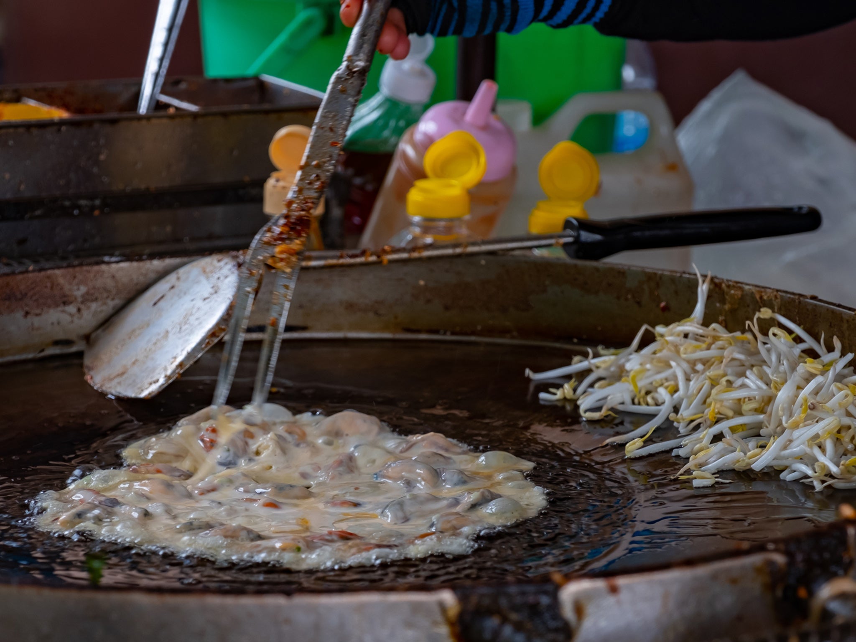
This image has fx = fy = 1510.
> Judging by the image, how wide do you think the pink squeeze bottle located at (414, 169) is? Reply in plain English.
Probably around 3.0 in.
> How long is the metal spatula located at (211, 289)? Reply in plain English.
It measures roughly 13.8 in.
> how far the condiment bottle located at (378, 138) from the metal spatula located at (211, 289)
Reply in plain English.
The distance is about 11.5 in.
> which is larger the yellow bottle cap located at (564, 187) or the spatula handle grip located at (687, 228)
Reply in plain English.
The spatula handle grip, at its longest.
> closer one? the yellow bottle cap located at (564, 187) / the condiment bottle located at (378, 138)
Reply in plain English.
Pretty sure it's the yellow bottle cap.
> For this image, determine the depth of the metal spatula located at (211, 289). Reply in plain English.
The metal spatula located at (211, 289) sits about 27.5 in away.
